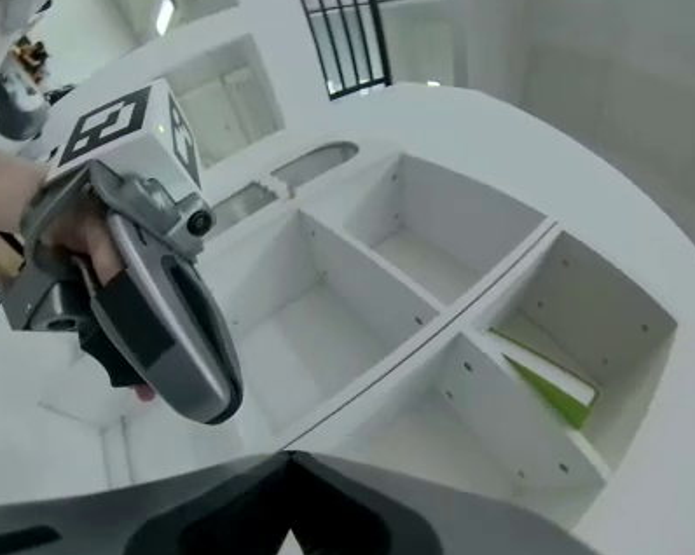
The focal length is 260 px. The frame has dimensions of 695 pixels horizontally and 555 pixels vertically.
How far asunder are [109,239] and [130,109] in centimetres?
7.2

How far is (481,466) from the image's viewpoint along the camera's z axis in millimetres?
391

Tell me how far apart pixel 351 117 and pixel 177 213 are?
78.21 inches

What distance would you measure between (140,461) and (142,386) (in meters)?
0.63

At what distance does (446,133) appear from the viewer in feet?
4.30

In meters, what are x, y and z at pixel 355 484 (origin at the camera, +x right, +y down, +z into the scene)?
(0.006, 0.066, 0.071)

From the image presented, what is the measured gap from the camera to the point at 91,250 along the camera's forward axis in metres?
0.09

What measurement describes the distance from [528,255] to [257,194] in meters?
0.60

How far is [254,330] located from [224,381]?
0.60 metres

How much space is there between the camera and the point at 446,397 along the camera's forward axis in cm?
45.4

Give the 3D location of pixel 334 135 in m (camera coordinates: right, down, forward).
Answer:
(-0.028, -0.448, 0.809)

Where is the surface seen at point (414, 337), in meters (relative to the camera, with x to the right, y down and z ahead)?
(0.087, 0.075, 0.334)

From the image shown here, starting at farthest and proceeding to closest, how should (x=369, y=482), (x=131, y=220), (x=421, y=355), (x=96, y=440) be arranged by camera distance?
(x=96, y=440) → (x=421, y=355) → (x=131, y=220) → (x=369, y=482)

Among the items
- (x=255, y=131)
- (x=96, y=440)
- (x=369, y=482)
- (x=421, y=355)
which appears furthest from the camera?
(x=255, y=131)

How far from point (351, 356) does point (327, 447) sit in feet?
0.95

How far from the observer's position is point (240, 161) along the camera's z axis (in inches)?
65.16

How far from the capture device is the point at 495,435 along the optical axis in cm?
36.4

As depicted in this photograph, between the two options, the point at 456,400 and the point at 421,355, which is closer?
the point at 421,355

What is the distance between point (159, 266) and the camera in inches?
4.17

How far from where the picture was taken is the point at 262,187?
672 mm

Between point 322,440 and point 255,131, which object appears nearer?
point 322,440

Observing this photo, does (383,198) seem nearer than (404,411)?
No

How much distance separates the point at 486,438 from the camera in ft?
1.30
